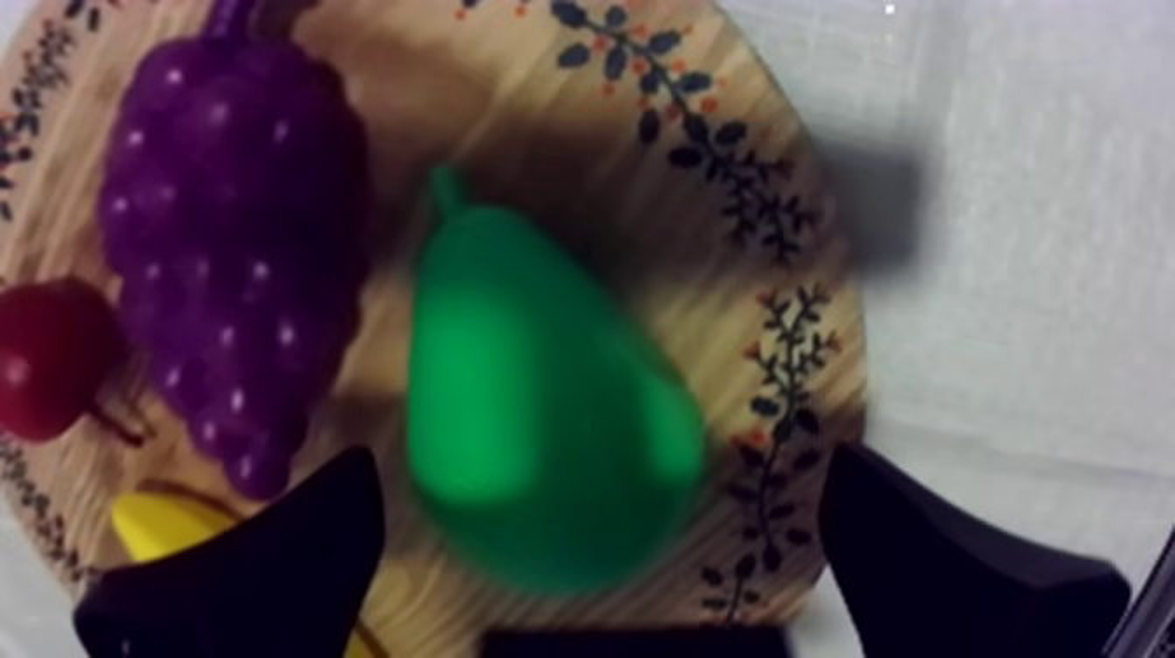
The green pear at (542, 422) measures 7 centimeters across.
Relative to the camera, the round wooden board at (525, 105) sits at a depth of 16 centimeters.
Comparing the small red fruit at (53, 357) with the green pear at (542, 422), the object at greater depth is the small red fruit.
